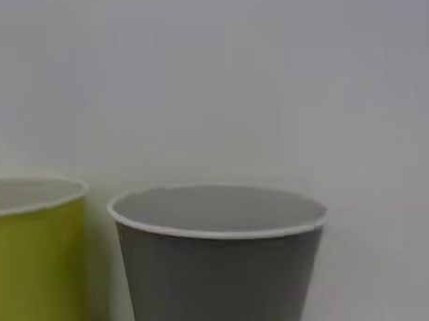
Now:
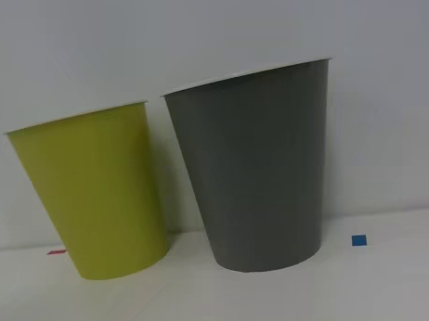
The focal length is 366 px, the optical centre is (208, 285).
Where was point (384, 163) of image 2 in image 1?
[355, 303]
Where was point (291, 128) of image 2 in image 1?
[276, 298]
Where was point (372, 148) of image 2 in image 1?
[345, 286]
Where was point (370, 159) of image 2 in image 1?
[341, 296]
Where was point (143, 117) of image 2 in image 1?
[82, 214]
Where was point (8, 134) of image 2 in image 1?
out of view
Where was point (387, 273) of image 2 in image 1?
out of view
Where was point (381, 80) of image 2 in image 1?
[367, 222]
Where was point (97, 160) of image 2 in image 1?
[5, 276]
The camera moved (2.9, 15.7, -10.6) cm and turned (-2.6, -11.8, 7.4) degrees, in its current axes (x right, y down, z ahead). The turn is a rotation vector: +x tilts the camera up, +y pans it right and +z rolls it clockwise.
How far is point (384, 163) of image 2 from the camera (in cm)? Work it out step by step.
Match in image 1: (355, 303)
Lens distortion: small
Without the rotation = (355, 303) rotated by (2.6, 11.8, -7.4) degrees = (452, 261)
Shift in y = 261 − 163 = 98 px
Pixels from centre = 261 − 285 = -24 px
Depth = (focal length × move down − pixels from centre × move ahead) ÷ shift = (366 × 15.7 − (-24) × (-10.6)) ÷ 98 = (5746.2 − 254.4) ÷ 98 = 5491.8 ÷ 98 = 56.0 cm
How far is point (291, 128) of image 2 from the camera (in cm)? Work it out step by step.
Match in image 1: (276, 298)
Lens distortion: small
Without the rotation = (276, 298) rotated by (2.6, 11.8, -7.4) degrees = (358, 267)
Shift in y = 267 − 128 = 139 px
Pixels from centre = 267 − 285 = -18 px
Depth = (focal length × move down − pixels from centre × move ahead) ÷ shift = (366 × 15.7 − (-18) × (-10.6)) ÷ 139 = (5746.2 − 190.8) ÷ 139 = 5555.4 ÷ 139 = 40.0 cm
